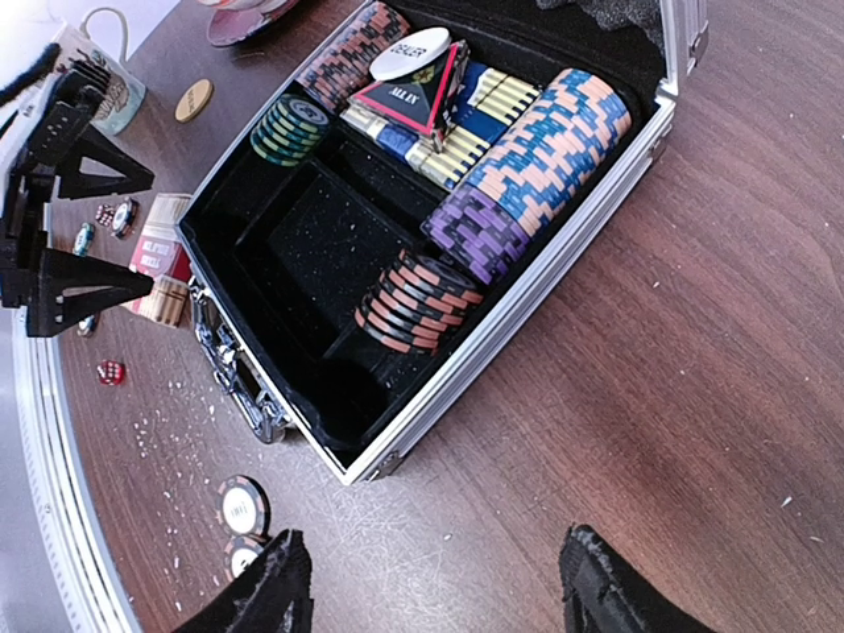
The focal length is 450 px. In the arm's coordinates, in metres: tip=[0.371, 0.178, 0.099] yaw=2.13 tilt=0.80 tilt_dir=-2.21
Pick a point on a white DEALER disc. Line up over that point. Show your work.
White DEALER disc: at (412, 53)
Where the gripper would land: (511, 508)
Offset right in the image ~ -0.023 m
Offset up in the image ~ 0.212 m
Image right, in the arm's axes = (cos(yaw), sin(yaw)) = (cos(2.13), sin(2.13)) = (-0.531, 0.848)
Image up, in the arm's axes = (-sin(yaw), cos(yaw)) = (-0.848, -0.531)
Move = offset right * image right + offset up * image up = -0.023 * (-0.531, 0.848) + 0.212 * (-0.848, -0.531) = (-0.168, -0.132) m
New position = tip + move = (0.371, 0.178) + (-0.168, -0.132) = (0.203, 0.046) m
Length of the move = sqrt((-0.168)**2 + (-0.132)**2) = 0.214 m
Lined up to begin with (within 0.02 m)? 0.214 >= 0.02, so no
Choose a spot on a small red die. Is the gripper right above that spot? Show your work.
Small red die: at (110, 369)
Where the gripper would land: (511, 508)
Offset right in the image ~ -0.301 m
Offset up in the image ~ 0.075 m
Image right, in the arm's axes = (cos(yaw), sin(yaw)) = (cos(2.13), sin(2.13)) = (-0.531, 0.848)
Image up, in the arm's axes = (-sin(yaw), cos(yaw)) = (-0.848, -0.531)
Move = offset right * image right + offset up * image up = -0.301 * (-0.531, 0.848) + 0.075 * (-0.848, -0.531) = (0.096, -0.295) m
New position = tip + move = (0.371, 0.178) + (0.096, -0.295) = (0.467, -0.117) m
Length of the move = sqrt(0.096**2 + (-0.295)**2) = 0.310 m
Lined up (within 0.02 m)? 0.310 >= 0.02, so no
